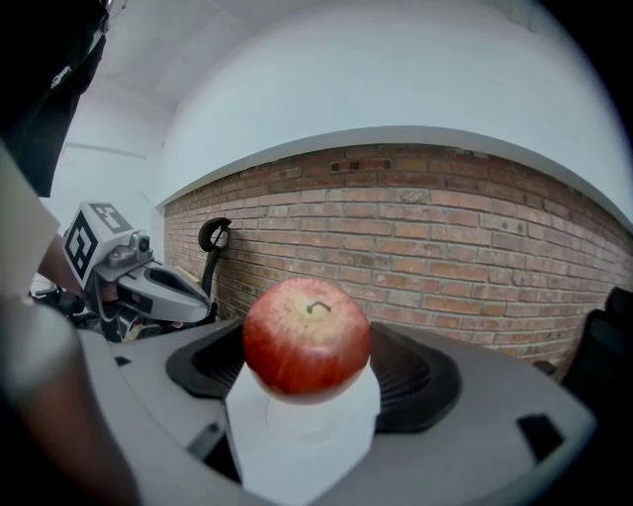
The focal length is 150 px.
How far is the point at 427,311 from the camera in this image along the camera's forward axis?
1.342 feet

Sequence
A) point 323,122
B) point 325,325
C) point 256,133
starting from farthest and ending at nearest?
1. point 256,133
2. point 323,122
3. point 325,325

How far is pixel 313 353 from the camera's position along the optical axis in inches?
2.50

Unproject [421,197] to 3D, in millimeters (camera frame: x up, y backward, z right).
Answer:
(177, -404, 345)

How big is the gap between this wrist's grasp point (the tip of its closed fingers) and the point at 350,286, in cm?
44.1

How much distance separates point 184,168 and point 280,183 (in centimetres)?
89.6

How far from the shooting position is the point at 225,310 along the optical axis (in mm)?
861

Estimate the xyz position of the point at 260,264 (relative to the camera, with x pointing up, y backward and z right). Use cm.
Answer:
(-5.9, -69.3, -25.9)

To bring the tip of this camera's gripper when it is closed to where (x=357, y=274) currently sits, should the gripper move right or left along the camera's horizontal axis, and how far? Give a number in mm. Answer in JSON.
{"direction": "right", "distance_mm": 158}

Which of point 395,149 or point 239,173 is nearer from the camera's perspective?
point 395,149

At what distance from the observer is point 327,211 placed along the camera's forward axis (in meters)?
0.54

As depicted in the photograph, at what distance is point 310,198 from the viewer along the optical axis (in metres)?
0.57

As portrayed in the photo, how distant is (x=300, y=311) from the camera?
0.241 ft

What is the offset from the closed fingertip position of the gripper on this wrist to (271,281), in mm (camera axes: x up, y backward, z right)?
(-82, -564, -192)

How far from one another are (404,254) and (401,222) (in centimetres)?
10.3

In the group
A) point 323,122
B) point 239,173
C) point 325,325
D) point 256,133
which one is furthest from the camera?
point 239,173

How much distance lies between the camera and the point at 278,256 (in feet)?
2.12

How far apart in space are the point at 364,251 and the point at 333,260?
11.5cm

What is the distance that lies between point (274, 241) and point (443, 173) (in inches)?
27.43

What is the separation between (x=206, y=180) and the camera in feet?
2.47

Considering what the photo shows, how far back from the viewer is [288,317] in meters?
0.07

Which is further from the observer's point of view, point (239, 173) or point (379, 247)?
point (239, 173)

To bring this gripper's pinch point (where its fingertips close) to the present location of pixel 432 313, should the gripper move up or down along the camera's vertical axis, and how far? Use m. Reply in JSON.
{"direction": "down", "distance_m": 0.153}

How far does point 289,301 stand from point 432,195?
0.54 meters

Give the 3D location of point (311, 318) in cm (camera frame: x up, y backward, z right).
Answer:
(-3.4, -7.2, -0.2)

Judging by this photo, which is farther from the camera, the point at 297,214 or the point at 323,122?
the point at 297,214

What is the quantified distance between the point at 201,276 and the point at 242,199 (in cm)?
71.4
